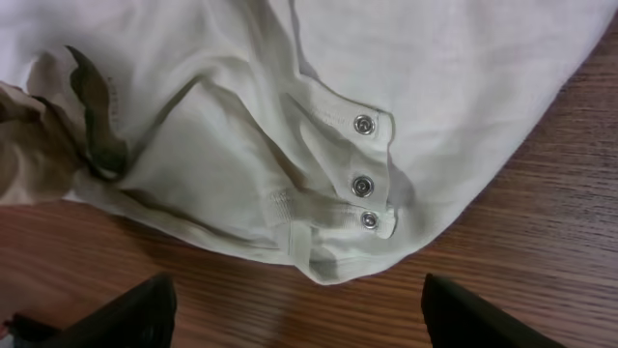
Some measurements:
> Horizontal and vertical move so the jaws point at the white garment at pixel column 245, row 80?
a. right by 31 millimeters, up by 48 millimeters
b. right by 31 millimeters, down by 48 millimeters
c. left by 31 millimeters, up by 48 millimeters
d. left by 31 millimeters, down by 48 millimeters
c.
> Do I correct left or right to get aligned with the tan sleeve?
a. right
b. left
b.
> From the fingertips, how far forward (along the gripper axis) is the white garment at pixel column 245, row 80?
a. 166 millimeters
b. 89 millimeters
b.
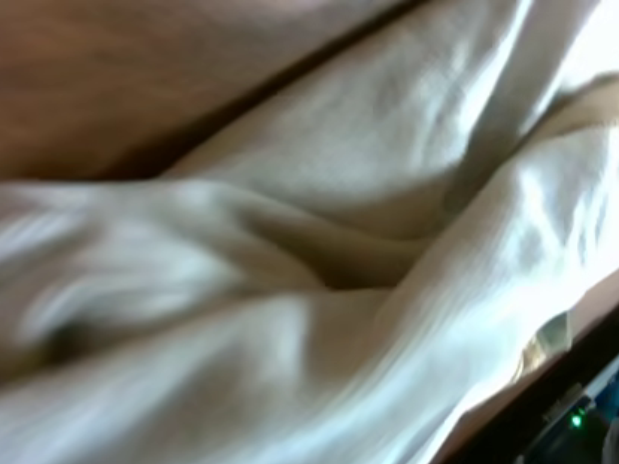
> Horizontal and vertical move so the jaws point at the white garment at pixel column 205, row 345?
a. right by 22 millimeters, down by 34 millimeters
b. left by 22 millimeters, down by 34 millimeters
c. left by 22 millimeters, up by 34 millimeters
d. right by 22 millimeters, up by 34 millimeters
c.
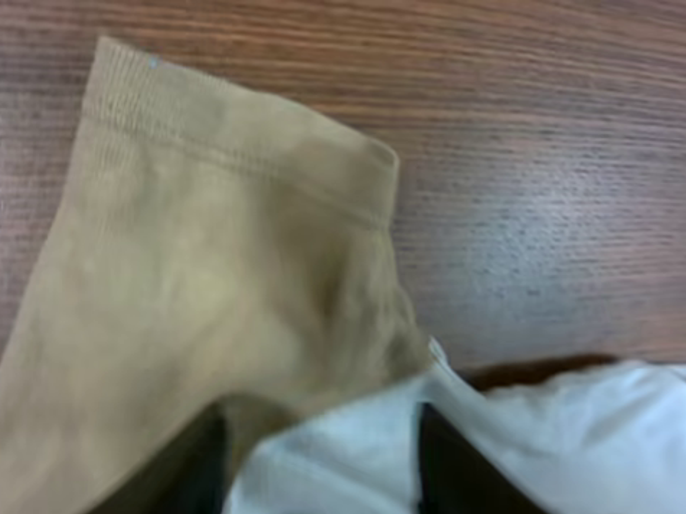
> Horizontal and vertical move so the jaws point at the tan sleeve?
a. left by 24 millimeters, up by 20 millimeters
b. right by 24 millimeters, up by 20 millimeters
a.
